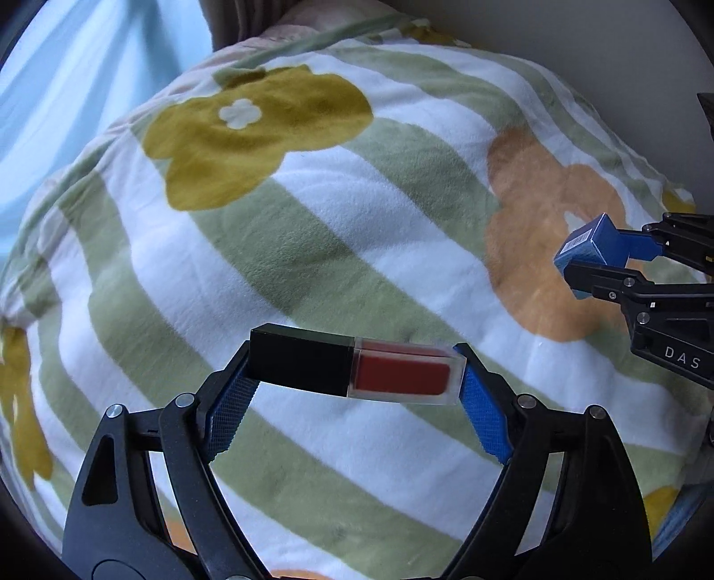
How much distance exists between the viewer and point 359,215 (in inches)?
8.43

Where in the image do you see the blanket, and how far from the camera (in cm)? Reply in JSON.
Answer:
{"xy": [312, 223], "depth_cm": 20.6}

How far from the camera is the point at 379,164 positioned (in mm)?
224

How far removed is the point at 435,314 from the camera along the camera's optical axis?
207 millimetres

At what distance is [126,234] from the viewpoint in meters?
0.214

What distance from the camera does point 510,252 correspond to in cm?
23.2

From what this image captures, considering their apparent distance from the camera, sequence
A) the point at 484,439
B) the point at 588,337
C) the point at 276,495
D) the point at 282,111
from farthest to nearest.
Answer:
1. the point at 282,111
2. the point at 588,337
3. the point at 276,495
4. the point at 484,439

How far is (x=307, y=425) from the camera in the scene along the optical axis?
0.175m

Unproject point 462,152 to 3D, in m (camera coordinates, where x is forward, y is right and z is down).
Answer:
(0.238, 0.104, -0.118)

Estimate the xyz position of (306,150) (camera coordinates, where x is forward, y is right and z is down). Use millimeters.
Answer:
(233, -47, -114)

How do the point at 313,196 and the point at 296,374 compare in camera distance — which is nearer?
the point at 296,374

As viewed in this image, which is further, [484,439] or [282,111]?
[282,111]

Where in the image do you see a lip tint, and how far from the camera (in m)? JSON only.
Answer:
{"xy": [354, 368], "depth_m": 0.092}

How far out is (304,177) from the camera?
21.5 centimetres

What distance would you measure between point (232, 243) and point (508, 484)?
21.2cm

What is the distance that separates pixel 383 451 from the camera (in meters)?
0.169

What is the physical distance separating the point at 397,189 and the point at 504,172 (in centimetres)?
13.1

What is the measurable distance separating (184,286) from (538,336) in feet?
0.988

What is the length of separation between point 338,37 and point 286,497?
2.190ft
